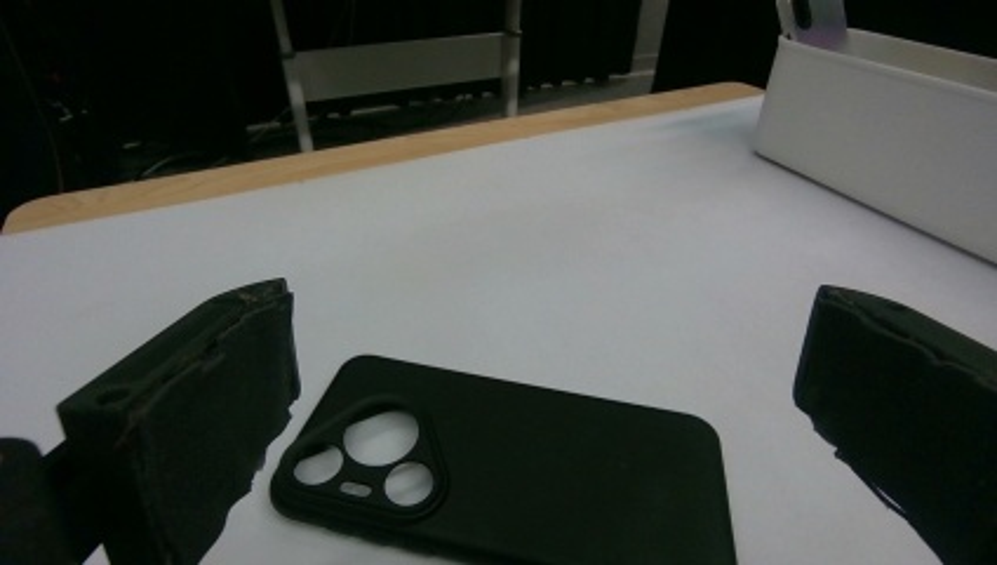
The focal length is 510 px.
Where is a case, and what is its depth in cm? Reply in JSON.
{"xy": [518, 472], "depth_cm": 19.0}
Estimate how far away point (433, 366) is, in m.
0.231
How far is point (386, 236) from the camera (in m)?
0.331
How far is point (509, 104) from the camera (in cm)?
187.6
